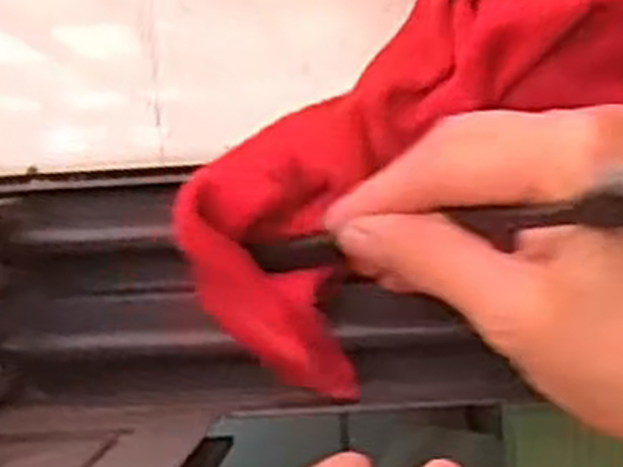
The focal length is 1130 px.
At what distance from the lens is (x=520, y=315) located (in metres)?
0.294

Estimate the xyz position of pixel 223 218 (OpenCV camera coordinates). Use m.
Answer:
(-0.028, -0.005, 0.368)

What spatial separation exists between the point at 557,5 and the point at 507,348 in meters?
0.108

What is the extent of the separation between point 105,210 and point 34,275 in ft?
0.111

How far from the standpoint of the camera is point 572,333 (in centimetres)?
28.3

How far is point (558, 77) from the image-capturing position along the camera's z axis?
13.36 inches

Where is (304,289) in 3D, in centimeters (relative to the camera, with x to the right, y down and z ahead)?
(-0.2, 1.8, 36.1)

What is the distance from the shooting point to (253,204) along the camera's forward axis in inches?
14.54

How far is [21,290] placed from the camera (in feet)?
1.337

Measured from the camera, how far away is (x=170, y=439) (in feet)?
1.048

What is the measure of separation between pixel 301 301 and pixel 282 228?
27mm

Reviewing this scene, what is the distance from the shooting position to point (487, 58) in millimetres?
340

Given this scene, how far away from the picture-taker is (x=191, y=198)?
0.365 meters

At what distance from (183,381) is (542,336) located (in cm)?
13.6

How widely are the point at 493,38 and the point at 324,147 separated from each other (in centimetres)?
6.7

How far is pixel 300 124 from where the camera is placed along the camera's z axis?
0.371 meters

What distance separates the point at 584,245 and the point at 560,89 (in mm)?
77

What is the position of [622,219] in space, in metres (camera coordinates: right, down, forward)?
(0.074, -0.003, 0.265)
